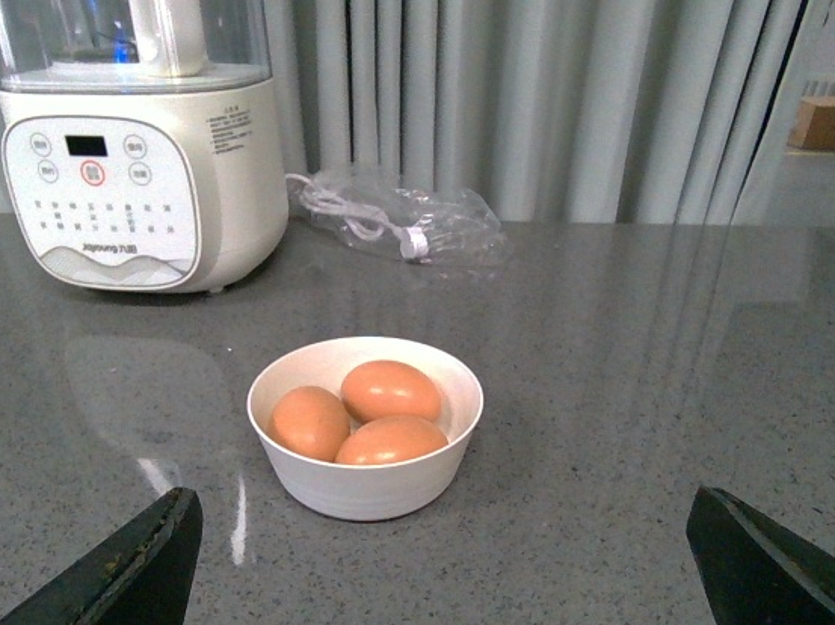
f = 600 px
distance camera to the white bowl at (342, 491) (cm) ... 27.1
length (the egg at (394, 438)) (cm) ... 4.9
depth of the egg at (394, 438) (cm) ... 27.7
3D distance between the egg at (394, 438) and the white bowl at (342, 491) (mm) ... 34
